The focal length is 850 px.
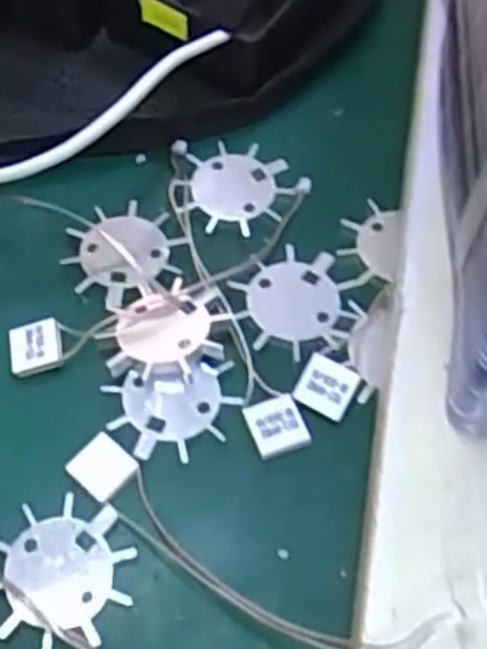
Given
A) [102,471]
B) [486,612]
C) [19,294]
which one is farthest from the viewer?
[19,294]

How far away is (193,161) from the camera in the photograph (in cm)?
30.3

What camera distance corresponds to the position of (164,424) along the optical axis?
0.251m

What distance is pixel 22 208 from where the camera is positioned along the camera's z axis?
28.4cm

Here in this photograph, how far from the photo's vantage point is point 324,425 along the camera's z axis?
25.5 centimetres

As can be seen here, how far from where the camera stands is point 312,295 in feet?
0.901

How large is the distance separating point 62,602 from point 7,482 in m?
0.038

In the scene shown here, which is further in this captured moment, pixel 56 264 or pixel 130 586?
pixel 56 264

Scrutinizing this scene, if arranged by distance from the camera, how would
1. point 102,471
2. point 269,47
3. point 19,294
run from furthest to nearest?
point 269,47
point 19,294
point 102,471

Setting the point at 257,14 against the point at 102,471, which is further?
the point at 257,14

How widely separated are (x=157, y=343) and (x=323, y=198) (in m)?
0.085

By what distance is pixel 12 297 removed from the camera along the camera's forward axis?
27.4cm

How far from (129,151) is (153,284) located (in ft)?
0.208

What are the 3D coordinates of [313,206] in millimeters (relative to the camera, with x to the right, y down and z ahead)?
(24, -41, 295)

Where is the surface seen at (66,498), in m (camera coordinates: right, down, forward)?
(-0.050, 0.049, 0.239)

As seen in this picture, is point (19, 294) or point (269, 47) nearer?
point (19, 294)

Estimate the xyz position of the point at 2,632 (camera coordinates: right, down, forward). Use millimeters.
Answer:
(-63, 80, 222)

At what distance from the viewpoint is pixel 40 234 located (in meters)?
0.286

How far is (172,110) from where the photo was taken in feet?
0.998

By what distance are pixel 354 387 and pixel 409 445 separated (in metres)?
0.032

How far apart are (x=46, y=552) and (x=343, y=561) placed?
3.18 inches

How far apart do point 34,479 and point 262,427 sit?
0.067 m

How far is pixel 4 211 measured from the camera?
0.285 meters
